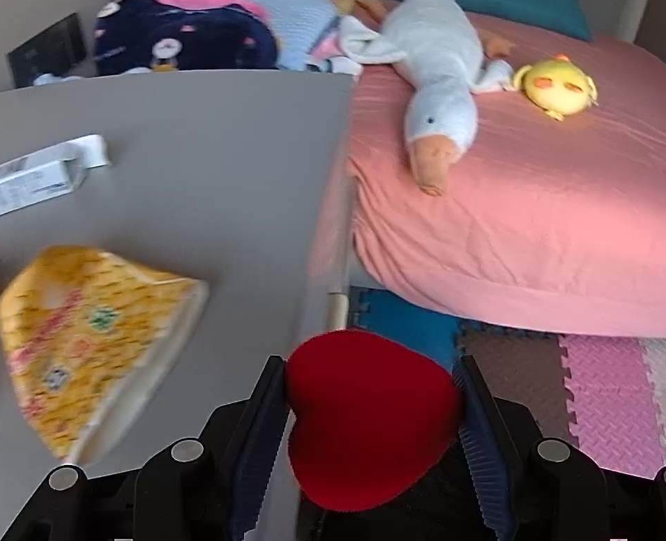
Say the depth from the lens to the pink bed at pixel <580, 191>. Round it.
76 centimetres.

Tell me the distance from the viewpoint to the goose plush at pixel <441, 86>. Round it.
77 centimetres.

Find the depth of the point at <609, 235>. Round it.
77 centimetres.

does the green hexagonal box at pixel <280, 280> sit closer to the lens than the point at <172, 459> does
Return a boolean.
No green hexagonal box in this image.

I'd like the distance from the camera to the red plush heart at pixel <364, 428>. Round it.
10 centimetres.

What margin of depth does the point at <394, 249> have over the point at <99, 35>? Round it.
34 centimetres.

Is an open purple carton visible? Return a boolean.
False

